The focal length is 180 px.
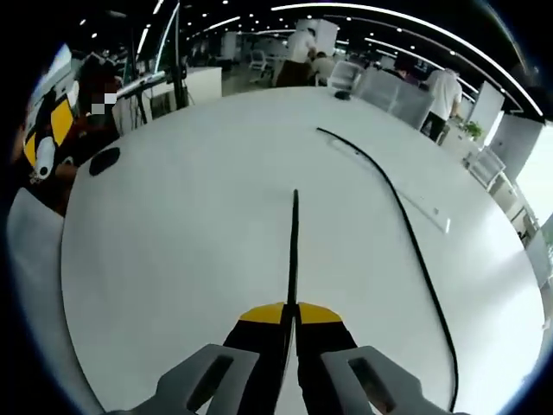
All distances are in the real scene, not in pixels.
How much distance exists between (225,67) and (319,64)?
11.155ft

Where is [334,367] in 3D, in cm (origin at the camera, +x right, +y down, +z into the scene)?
(1.8, 5.3, 4.6)

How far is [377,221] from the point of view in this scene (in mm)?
232

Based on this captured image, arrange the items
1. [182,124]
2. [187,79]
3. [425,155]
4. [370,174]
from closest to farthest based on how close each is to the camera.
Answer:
[370,174], [182,124], [425,155], [187,79]

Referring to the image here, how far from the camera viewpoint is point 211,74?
1.35 meters

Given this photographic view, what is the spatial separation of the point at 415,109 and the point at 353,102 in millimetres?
371

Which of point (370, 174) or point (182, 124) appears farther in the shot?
point (182, 124)

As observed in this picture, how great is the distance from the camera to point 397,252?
0.667 feet

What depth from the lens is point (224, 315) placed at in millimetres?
142

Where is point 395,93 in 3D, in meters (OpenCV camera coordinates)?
(0.601, -0.655, 0.696)

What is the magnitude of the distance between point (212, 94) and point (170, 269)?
2.01m

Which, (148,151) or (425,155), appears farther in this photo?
(425,155)

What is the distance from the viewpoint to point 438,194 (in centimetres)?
30.5

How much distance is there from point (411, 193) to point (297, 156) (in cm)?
22.9

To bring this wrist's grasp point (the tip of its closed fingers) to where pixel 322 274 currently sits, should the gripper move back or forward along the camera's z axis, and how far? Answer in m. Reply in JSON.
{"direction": "forward", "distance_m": 0.053}

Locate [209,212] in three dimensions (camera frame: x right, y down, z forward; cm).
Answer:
(-9.2, -0.3, 21.3)

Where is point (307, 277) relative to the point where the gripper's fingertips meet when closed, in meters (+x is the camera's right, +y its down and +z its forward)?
(0.019, 0.000, 0.049)

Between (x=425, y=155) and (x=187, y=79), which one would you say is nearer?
(x=425, y=155)

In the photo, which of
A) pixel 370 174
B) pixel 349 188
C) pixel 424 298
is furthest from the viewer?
pixel 370 174

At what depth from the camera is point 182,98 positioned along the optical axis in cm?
52.4

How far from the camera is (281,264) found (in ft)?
0.59

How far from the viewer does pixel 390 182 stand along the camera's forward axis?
0.934 ft

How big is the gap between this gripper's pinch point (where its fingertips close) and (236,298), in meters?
0.06

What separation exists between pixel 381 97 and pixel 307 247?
1025 mm

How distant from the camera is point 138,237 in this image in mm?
176

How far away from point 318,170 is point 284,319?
248mm

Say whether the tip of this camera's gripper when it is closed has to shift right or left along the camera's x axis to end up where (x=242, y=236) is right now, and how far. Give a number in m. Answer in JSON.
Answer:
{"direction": "left", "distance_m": 0.050}
